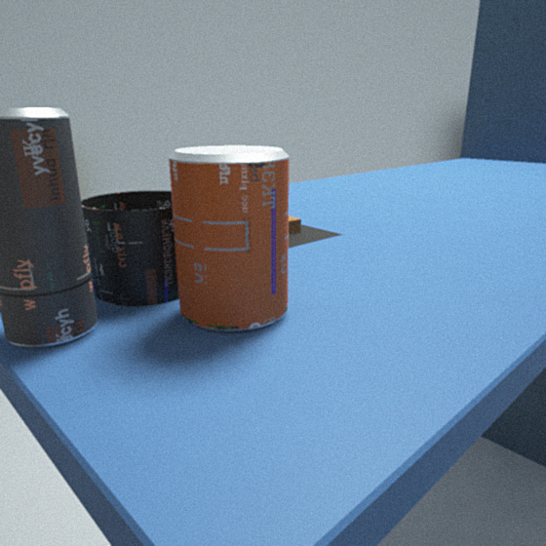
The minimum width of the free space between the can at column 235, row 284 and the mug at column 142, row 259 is 0.4 inches.
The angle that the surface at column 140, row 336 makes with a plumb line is 90°.
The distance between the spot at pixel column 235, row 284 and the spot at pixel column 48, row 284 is 4.1 inches.
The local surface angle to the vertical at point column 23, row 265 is 0°.
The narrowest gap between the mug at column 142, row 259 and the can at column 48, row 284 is 0.8 inches.
